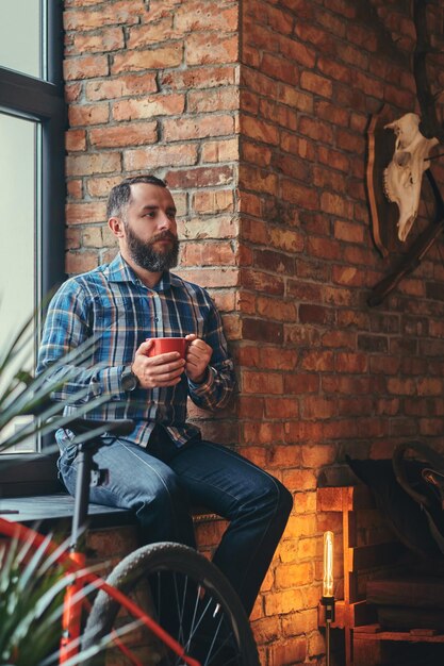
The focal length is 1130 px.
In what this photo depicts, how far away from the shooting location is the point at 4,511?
2.71 metres

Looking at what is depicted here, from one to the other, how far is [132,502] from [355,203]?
62.7 inches

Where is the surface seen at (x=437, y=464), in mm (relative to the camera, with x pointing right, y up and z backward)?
(681, -416, -3584)

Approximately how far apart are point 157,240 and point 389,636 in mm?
1443

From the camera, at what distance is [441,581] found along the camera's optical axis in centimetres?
354

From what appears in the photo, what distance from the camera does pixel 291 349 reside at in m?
3.61

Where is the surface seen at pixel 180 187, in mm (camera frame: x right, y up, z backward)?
(-127, 446, -3473)

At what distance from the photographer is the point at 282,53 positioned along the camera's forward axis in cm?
363

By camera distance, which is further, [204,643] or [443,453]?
[443,453]

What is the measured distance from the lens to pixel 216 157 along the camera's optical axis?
11.2ft

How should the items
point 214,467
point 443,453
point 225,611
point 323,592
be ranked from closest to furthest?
point 225,611 → point 214,467 → point 323,592 → point 443,453

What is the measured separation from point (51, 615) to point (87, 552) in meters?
1.55

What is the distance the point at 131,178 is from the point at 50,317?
1.58 feet

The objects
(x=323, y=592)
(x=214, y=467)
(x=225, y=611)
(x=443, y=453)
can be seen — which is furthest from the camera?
(x=443, y=453)

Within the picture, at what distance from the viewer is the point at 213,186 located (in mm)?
3420

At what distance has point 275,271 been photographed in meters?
3.54

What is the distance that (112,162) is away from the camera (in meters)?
3.59

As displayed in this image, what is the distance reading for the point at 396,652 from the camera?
3713mm

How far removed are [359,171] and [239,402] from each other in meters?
1.11

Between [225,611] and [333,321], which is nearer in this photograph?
[225,611]

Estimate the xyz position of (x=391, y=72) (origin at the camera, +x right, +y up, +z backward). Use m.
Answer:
(0.63, 0.98, -4.24)

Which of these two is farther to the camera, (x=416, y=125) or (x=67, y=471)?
(x=416, y=125)

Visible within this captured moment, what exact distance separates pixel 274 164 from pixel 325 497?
3.58 ft
